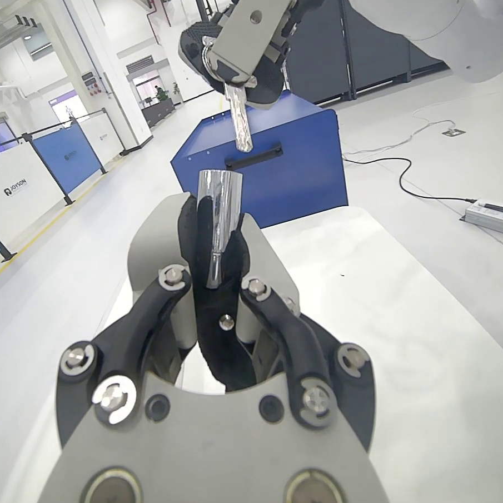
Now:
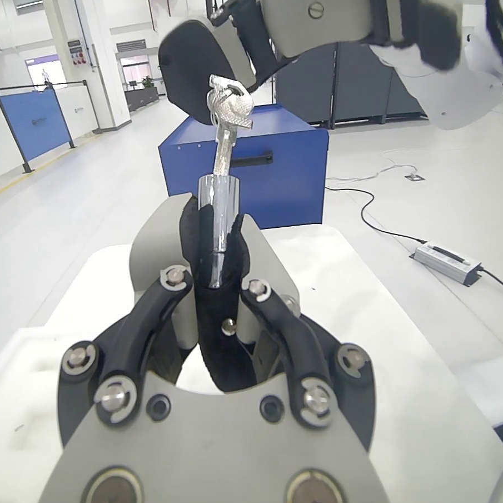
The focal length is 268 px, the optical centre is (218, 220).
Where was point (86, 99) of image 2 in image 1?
[108, 125]
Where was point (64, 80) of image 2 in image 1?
[86, 112]
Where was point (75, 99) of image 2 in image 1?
[98, 128]
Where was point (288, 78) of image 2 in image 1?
[297, 58]
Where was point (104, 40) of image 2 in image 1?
[113, 66]
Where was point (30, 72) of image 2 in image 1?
[55, 111]
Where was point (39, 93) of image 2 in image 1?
[66, 129]
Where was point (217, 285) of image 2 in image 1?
moved
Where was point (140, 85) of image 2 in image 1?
[155, 100]
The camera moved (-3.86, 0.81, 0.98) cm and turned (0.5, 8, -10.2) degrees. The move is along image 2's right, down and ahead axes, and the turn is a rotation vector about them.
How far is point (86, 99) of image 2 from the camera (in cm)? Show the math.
Same point in image 1: (108, 125)
Lens distortion: small
Corrected for the turn = (108, 125) rotated by (-0.5, -8, 10.2) degrees = (82, 99)
Disparity in x = 82 - 86 = -4 px, too small to triangulate
Estimated depth ≈ 551.3 cm
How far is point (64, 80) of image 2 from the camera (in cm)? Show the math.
Same point in image 1: (86, 112)
Lens distortion: small
Corrected for the turn = (86, 112) rotated by (-0.5, -8, 10.2) degrees = (60, 80)
Disparity in x = 60 - 64 = -4 px, too small to triangulate
Estimated depth ≈ 508.3 cm
